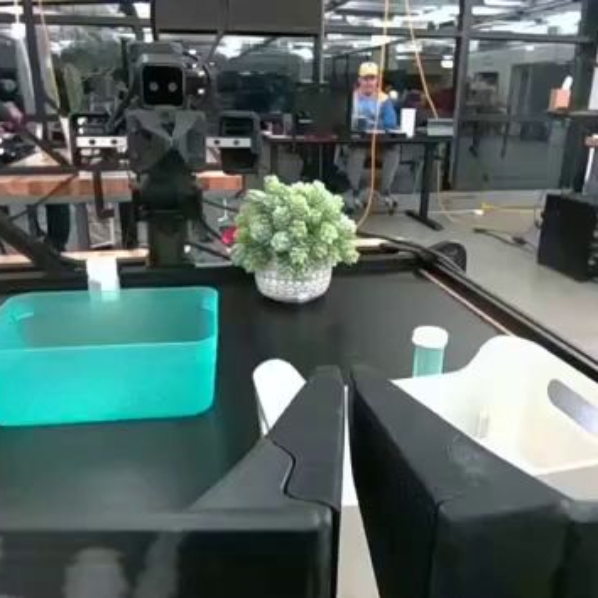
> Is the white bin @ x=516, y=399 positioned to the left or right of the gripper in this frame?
Right
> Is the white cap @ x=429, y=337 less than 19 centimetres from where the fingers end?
No
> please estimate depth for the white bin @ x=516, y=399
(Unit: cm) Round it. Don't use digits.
Thirty-eight centimetres
